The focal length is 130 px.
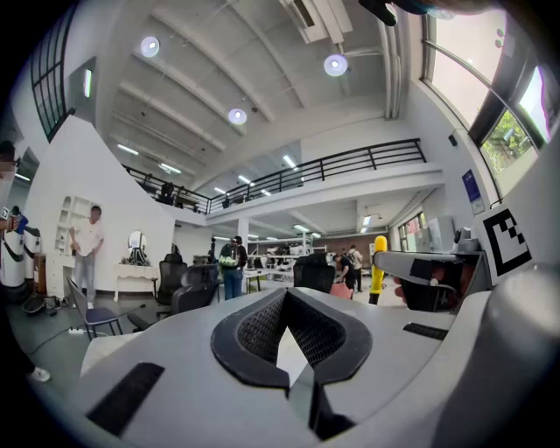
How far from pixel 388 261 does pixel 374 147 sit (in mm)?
3871

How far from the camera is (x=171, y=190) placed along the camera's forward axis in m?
4.066

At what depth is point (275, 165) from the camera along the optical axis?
5035 mm

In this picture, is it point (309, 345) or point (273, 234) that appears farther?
point (273, 234)

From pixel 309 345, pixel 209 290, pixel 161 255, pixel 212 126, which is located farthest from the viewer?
pixel 212 126

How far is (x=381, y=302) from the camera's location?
2.870 m

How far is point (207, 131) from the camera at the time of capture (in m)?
4.114

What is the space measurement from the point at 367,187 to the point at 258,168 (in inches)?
162.62

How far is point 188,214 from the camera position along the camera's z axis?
4.260 m

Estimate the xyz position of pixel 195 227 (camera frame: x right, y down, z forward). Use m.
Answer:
(-3.558, 0.201, 4.823)

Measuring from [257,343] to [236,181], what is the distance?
20.907ft

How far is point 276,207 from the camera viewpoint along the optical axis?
11.316 ft

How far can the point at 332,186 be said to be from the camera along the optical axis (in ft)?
9.276

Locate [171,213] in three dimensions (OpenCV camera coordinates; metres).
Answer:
(-3.798, -0.339, 3.709)

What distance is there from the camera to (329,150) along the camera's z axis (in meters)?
3.321

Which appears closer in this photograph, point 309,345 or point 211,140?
point 309,345

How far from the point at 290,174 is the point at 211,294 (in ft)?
11.267

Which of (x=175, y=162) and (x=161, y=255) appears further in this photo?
(x=175, y=162)

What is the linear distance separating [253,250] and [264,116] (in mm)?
4696

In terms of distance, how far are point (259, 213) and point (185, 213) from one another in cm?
291.0

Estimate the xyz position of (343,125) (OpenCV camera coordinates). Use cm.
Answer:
(181.6, -293.9, 325.3)

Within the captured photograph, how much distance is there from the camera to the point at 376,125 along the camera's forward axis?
2.827 m

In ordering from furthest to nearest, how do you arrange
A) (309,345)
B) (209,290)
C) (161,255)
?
(161,255), (209,290), (309,345)
